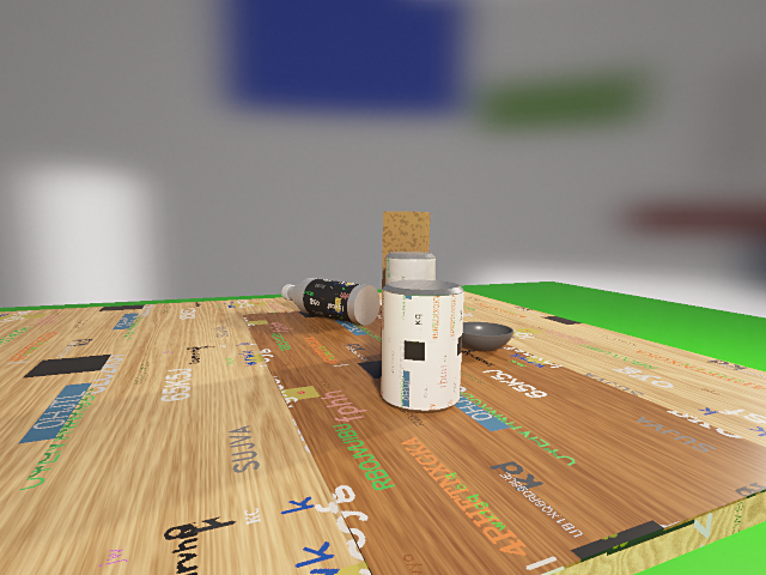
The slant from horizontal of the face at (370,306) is 90 deg.
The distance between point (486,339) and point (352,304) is 22.8 cm.
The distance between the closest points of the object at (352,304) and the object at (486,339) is 16.1 cm.
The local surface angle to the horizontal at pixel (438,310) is 90 deg.
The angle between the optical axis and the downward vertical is 82 deg.
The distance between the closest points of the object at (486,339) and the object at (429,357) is 12.7 cm.
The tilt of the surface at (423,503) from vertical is 90 deg.
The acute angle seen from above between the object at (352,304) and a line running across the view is 39 deg.
